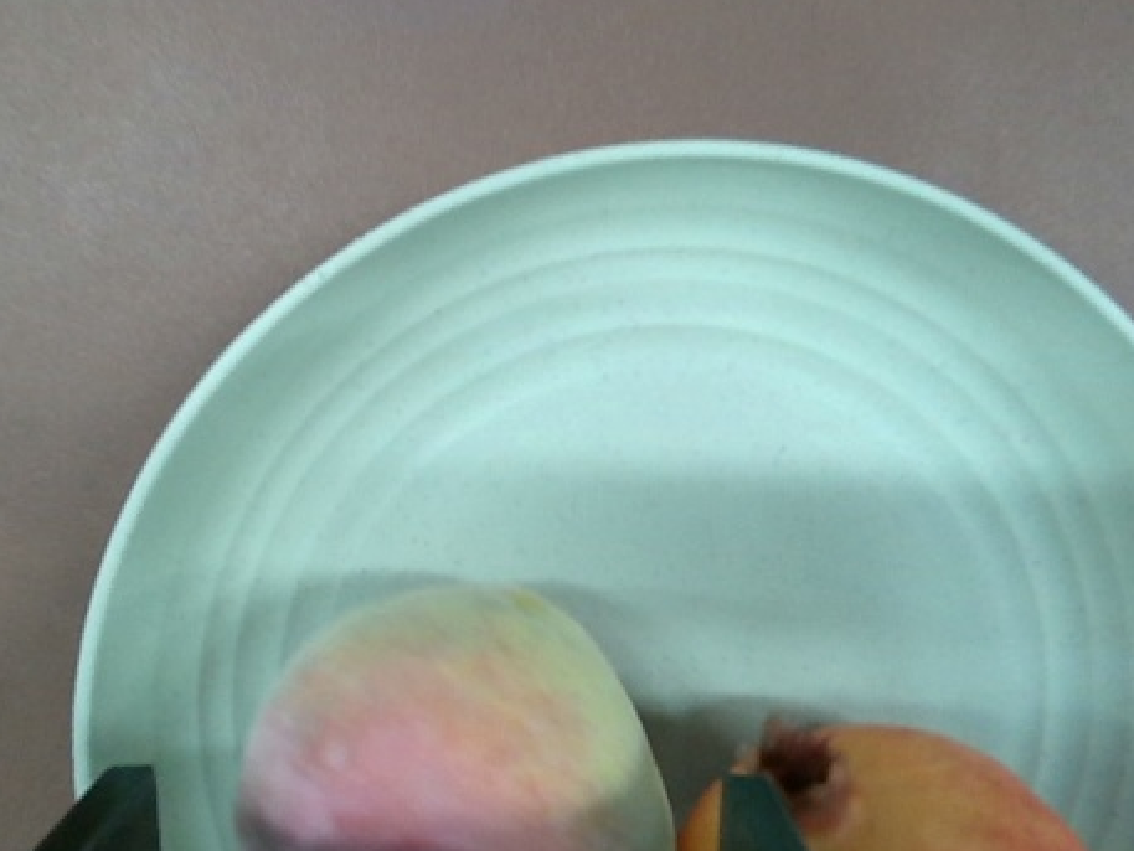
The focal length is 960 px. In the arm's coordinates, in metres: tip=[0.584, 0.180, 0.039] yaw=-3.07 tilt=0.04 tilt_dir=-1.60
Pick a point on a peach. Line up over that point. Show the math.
Peach: pixel (457, 824)
Spot straight below the gripper: (446, 794)
Error right in the picture ≈ 0.003 m
Error up in the picture ≈ 0.008 m (as if seen from straight overhead; perspective puts the point's pixel below the landing spot)
Picture right, in the arm's axes = (cos(yaw), sin(yaw)) = (cos(-3.07), sin(-3.07)) = (-0.997, -0.072)
Picture up, in the arm's axes = (-sin(yaw), cos(yaw)) = (0.072, -0.997)
Move = error right × picture right + error up × picture up = 0.003 × (-0.997, -0.072) + 0.008 × (0.072, -0.997) = (-0.002, -0.008) m
New position = tip + move = (0.584, 0.180) + (-0.002, -0.008) = (0.582, 0.172) m
Length of the move = √((-0.002)² + (-0.008)²) = 0.008 m
Already lined up (within 0.02 m)? 0.008 < 0.02, so yes
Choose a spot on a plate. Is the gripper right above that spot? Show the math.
Plate: pixel (805, 427)
Spot straight below the gripper: (446, 794)
Error right in the picture ≈ 0.071 m
Error up in the picture ≈ 0.060 m
Picture right, in the arm's axes = (cos(yaw), sin(yaw)) = (cos(-3.07), sin(-3.07)) = (-0.997, -0.072)
Picture up, in the arm's axes = (-sin(yaw), cos(yaw)) = (0.072, -0.997)
Move = error right × picture right + error up × picture up = 0.071 × (-0.997, -0.072) + 0.060 × (0.072, -0.997) = (-0.066, -0.065) m
New position = tip + move = (0.584, 0.180) + (-0.066, -0.065) = (0.518, 0.115) m
Length of the move = √((-0.066)² + (-0.065)²) = 0.093 m
Lined up (within 0.02 m)? 0.093 ≥ 0.02, so no
